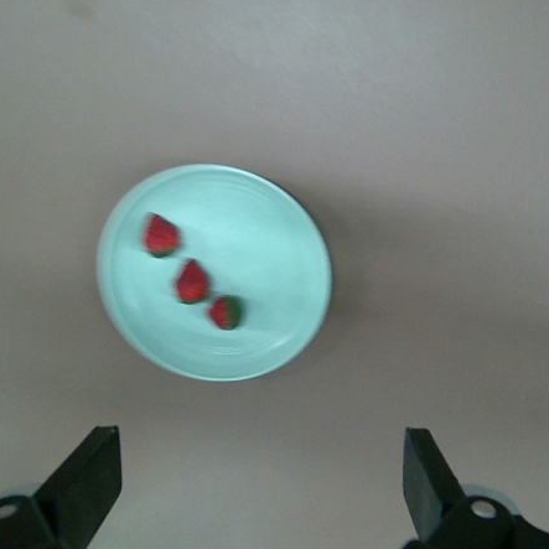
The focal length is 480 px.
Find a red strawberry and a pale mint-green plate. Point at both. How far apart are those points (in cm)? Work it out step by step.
Red strawberry: at (192, 285), depth: about 41.8 cm
Pale mint-green plate: at (258, 245), depth: about 42.9 cm
Difference in the image plane: about 6.6 cm
Depth difference = 42.9 - 41.8 = 1.1 cm
Total distance = sqrt(difference in the image plane^2 + depth difference^2) = sqrt(6.6^2 + 1.1^2) = 6.7 cm
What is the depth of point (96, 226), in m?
0.432
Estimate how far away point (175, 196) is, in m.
0.413
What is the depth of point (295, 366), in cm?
46.8
